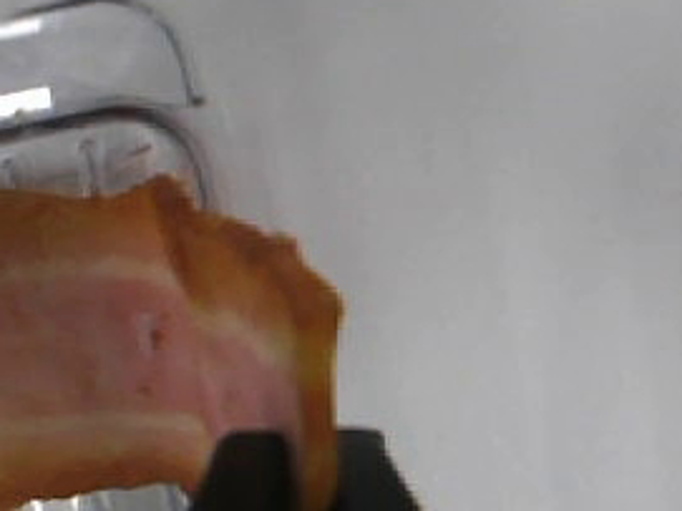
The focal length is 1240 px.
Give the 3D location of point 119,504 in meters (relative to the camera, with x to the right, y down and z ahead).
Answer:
(-0.034, 0.039, 0.194)

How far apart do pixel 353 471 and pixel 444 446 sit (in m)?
0.097

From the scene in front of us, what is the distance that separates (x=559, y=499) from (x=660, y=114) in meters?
0.064

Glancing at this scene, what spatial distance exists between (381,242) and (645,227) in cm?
4.2

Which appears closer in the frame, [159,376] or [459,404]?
[159,376]

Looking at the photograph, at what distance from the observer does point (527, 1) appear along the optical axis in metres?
0.188

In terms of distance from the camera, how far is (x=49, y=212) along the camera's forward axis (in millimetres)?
176

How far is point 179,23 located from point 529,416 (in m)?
0.084

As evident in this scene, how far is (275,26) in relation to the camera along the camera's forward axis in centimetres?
18.4

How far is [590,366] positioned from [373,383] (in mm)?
35

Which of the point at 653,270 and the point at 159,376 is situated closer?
the point at 159,376

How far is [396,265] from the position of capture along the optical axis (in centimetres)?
19.4

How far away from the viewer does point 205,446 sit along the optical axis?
172mm

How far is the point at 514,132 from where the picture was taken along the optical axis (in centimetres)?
19.2

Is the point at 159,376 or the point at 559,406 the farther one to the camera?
the point at 559,406

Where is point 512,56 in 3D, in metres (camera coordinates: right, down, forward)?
(0.026, -0.030, 0.190)

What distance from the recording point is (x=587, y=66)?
19.2 cm

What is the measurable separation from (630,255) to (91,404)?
3.42 inches

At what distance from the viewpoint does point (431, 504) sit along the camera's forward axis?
0.204 meters

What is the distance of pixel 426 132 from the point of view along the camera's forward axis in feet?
0.625

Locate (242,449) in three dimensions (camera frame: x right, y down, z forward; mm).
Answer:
(-9, 17, 113)
